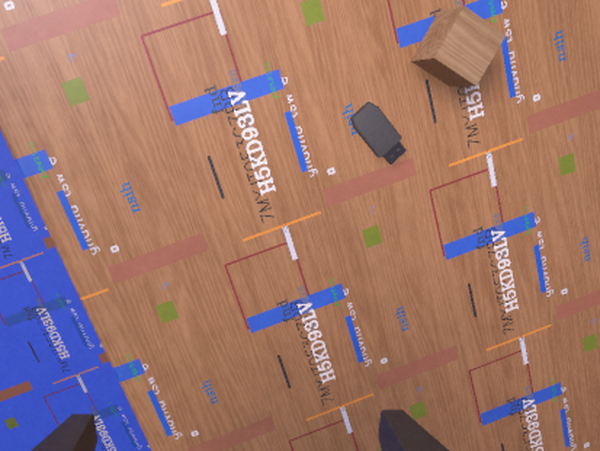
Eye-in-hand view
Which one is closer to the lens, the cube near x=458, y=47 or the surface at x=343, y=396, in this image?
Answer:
the cube near x=458, y=47
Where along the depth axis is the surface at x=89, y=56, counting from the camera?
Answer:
about 31.4 cm
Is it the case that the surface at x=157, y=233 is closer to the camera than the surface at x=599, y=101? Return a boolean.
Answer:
true
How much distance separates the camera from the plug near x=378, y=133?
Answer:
about 36.0 cm
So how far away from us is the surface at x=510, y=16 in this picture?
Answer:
about 37.1 cm
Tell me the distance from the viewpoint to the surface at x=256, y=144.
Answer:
about 35.0 cm
